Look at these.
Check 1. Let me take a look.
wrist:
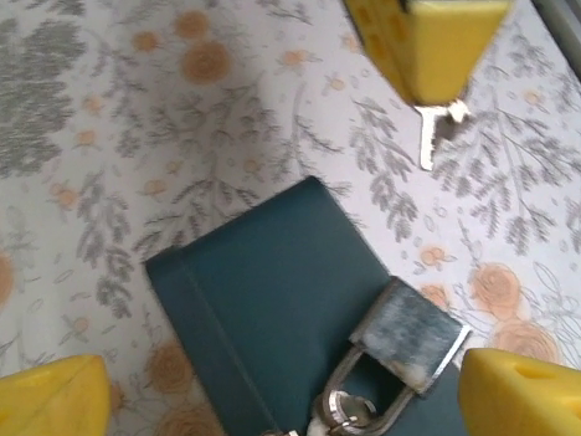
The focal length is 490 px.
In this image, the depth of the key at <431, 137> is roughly 18.1 cm.
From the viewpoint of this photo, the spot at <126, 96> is 35.7 cm away.
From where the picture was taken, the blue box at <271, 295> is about 17.2 cm away.
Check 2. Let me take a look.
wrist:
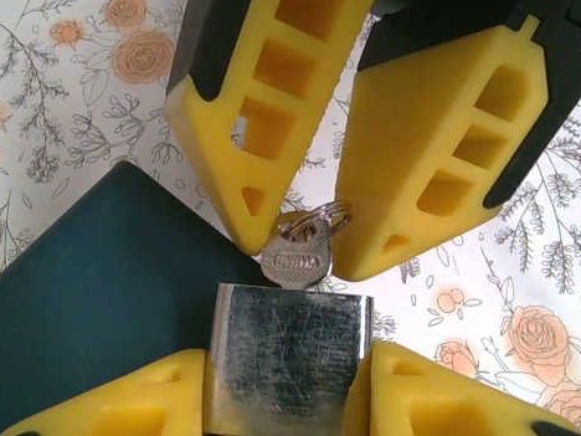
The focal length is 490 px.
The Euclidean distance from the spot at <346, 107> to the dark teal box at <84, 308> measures 19.7 cm.
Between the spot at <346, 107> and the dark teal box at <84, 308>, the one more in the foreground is the dark teal box at <84, 308>.
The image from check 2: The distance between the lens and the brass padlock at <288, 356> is 8.4 cm.
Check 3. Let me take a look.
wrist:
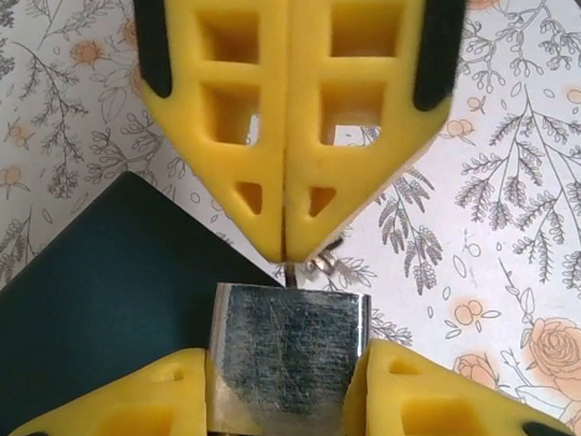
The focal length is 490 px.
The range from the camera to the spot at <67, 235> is 11.2 cm.
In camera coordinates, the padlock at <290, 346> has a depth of 8.6 cm.
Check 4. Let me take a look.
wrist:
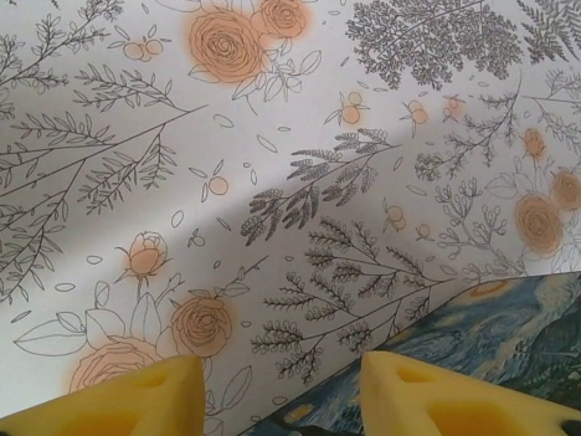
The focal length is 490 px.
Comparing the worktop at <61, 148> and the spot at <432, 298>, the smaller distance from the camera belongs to the worktop at <61, 148>.
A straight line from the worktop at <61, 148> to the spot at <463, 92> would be 24.1 cm long.
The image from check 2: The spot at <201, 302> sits 10.3 cm from the camera.
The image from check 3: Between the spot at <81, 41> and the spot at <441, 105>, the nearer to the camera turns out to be the spot at <441, 105>.
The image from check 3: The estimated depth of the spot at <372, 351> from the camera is 8.7 cm.
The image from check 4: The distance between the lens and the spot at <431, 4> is 31.8 cm.
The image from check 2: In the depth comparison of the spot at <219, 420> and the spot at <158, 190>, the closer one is the spot at <219, 420>.
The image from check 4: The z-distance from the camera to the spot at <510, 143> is 31.6 cm.
